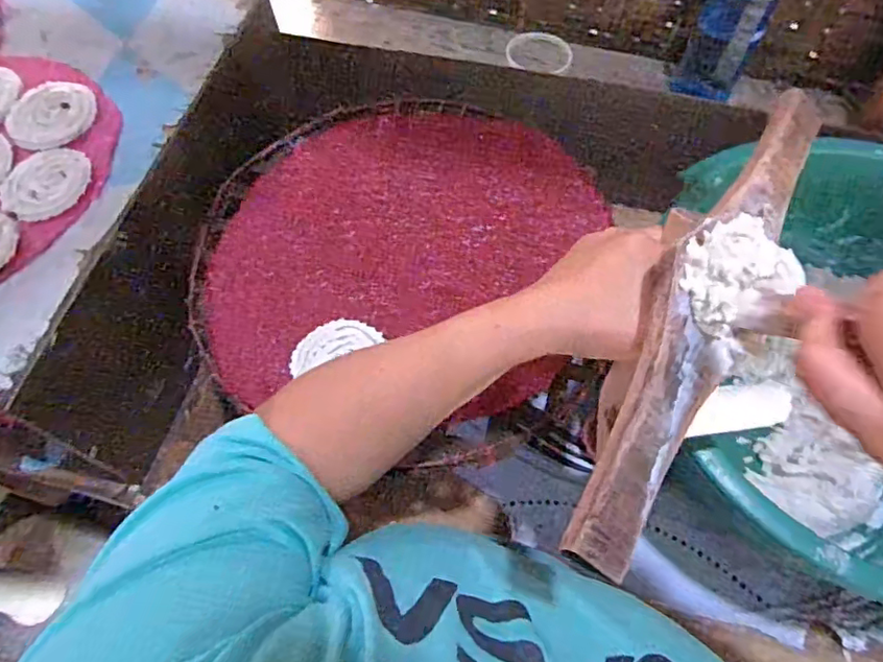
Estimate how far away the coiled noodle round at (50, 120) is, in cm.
59.2
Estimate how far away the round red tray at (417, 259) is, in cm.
56.1
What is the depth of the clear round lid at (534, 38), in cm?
83.9
